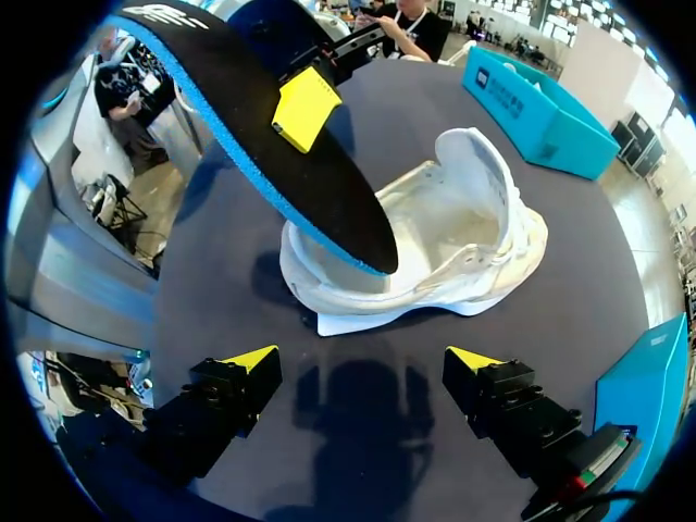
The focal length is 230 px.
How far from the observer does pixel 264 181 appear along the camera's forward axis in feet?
0.201

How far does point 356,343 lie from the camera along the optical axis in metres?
0.215

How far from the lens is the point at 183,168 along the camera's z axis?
3.384 feet

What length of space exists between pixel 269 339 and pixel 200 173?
0.342 meters

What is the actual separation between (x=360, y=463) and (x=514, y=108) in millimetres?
616

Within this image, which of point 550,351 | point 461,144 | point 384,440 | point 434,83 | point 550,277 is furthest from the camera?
point 434,83

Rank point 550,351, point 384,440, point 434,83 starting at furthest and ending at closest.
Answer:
point 434,83 > point 550,351 > point 384,440

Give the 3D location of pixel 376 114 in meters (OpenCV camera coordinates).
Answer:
(0.026, -0.292, 0.368)

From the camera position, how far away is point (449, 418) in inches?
7.17

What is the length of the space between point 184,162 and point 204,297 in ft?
4.599

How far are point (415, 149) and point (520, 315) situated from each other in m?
0.285

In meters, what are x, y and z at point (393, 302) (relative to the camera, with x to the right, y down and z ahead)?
(0.019, 0.023, 0.146)

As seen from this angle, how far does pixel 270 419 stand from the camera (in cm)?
18.3

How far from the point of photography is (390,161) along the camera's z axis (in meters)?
0.311

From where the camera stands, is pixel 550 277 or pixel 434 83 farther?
pixel 434 83

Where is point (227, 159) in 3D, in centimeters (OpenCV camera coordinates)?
(-24.7, -19.7, 33.1)

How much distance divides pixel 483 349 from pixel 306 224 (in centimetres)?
22.2

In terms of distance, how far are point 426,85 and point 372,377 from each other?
0.651m

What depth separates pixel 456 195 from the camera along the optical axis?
16.0cm

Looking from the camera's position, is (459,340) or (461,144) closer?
(461,144)

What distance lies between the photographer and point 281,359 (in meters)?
0.208

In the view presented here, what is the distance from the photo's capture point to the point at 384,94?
41.1 centimetres

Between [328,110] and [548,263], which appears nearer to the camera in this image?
[328,110]
